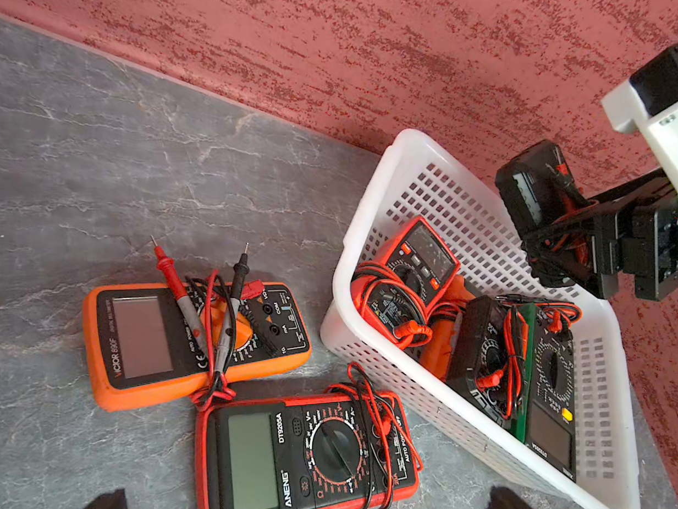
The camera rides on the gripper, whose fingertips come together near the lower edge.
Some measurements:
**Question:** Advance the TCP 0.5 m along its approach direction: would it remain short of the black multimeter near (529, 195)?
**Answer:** no

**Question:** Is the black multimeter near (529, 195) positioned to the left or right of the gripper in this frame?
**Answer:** Should be right.

